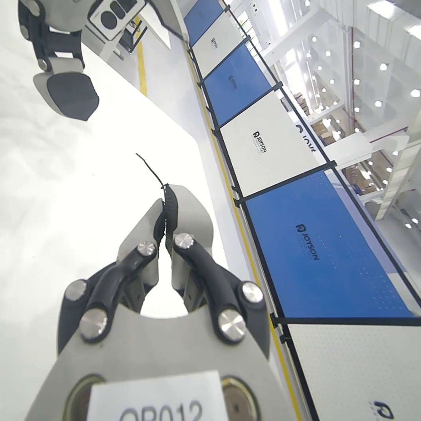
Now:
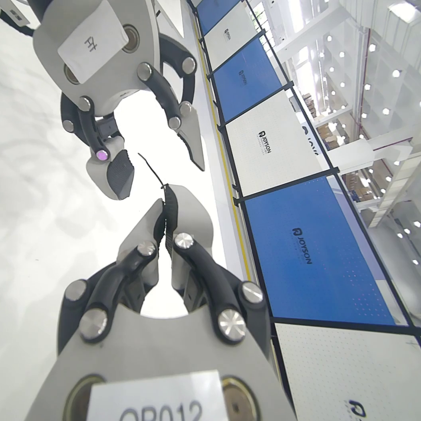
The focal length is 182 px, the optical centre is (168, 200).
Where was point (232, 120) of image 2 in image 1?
[226, 124]
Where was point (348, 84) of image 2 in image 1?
[338, 81]
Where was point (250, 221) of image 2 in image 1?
[253, 221]
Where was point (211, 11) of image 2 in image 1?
[197, 23]
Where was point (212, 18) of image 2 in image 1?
[198, 29]
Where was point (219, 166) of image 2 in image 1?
[217, 169]
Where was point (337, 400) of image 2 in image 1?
[361, 403]
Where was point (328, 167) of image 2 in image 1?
[324, 162]
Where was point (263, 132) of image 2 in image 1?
[257, 132]
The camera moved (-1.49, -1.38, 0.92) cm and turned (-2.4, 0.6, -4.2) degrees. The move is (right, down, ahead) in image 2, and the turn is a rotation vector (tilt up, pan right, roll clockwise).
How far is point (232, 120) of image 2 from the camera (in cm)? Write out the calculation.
Same point in image 1: (226, 124)
Lens distortion: small
Without the rotation = (226, 124) rotated by (2.4, -0.6, 4.2) degrees = (231, 120)
Shift in x = 231 - 232 = -1 px, too small to triangulate
Depth by eye: about 280.0 cm
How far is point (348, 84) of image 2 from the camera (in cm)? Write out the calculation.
Same point in image 1: (338, 81)
Lens distortion: small
Without the rotation = (338, 81) rotated by (2.4, -0.6, 4.2) degrees = (348, 84)
Shift in x = 348 - 348 = 0 px, too small to triangulate
Depth by eye: about 390.9 cm
